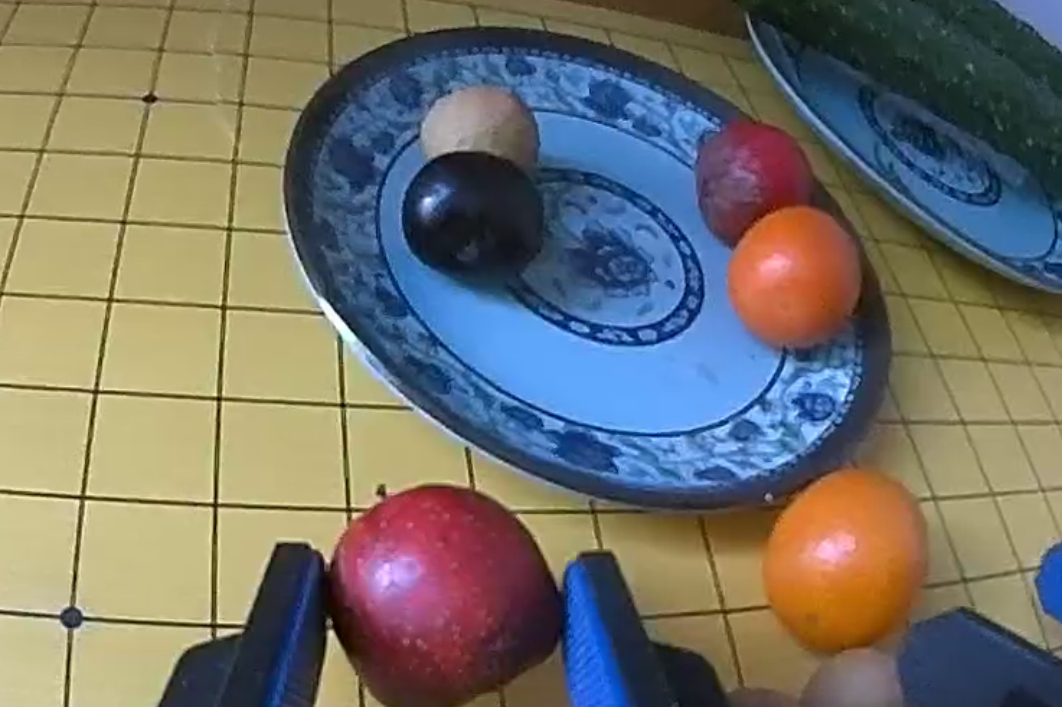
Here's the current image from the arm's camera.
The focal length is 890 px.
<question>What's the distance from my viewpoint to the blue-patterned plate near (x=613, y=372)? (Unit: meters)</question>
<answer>Roughly 0.183 m.</answer>
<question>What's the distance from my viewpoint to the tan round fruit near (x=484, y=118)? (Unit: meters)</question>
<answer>Roughly 0.190 m.</answer>
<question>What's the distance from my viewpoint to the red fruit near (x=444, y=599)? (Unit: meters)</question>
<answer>Roughly 0.108 m.</answer>
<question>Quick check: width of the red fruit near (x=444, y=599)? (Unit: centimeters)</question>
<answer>Roughly 2.9 cm.</answer>
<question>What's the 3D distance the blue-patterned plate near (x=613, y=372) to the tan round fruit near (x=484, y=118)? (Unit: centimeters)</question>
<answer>Roughly 6.2 cm.</answer>
